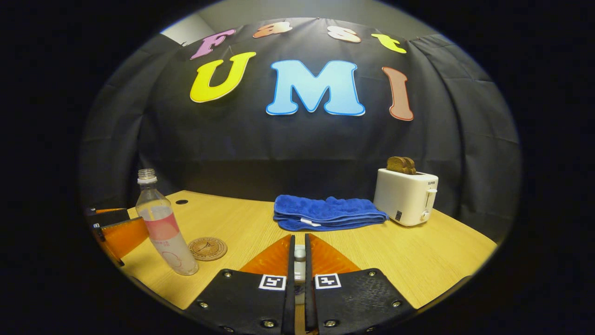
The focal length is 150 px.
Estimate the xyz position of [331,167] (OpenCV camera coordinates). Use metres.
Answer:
(0.127, -0.018, 0.569)

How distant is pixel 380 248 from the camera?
0.833ft

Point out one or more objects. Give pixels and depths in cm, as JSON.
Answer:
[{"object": "lid knob", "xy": [300, 254], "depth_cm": 10.1}, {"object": "white toaster", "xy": [405, 195], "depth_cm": 33.6}, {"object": "blue towel", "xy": [327, 213], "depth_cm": 42.5}, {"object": "coaster", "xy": [208, 248], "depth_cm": 22.7}, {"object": "wooden table", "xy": [394, 260], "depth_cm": 19.8}]

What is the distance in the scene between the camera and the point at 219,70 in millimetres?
492

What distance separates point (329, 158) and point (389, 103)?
414mm

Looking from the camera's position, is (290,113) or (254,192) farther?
(254,192)

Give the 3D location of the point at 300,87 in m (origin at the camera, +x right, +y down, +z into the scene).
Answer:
(0.006, -0.396, 0.530)

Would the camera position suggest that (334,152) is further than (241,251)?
Yes

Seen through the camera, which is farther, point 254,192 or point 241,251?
point 254,192

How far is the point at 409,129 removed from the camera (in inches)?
20.98

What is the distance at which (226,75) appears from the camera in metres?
0.493

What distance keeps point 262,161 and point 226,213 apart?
0.267 metres

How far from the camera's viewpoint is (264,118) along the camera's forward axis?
554 mm

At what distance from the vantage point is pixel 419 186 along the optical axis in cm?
29.8

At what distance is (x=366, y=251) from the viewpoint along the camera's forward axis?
254mm

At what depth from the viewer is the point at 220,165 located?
1.927 feet

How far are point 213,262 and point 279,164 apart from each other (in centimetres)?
45.4

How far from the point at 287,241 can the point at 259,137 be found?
517 mm
